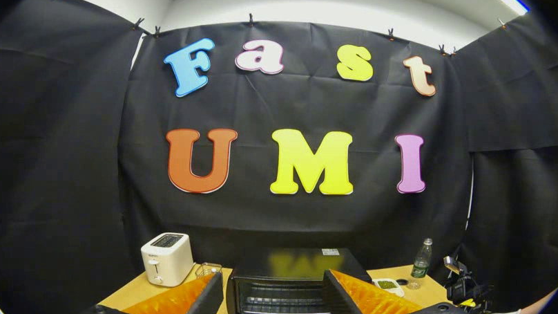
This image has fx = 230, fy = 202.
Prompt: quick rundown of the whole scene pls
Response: Large colourful letters spelling "Fast UMI" are fixed to a black curtain hung with clips. Below it are light wood surfaces with a white toaster on the left and a bottle on the right, and a black open-fronted object in between. Dark gripper parts with orange fingers show along the bottom edge.

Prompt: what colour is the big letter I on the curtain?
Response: The letter I is light purple.

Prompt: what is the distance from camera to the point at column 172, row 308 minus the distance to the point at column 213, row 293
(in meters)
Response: -0.032

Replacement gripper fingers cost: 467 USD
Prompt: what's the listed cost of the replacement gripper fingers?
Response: 467 USD

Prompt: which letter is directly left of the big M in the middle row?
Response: The letter U is directly left of the M.

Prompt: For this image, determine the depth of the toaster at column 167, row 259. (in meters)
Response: 0.510

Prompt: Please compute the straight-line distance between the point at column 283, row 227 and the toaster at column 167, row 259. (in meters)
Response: 0.434

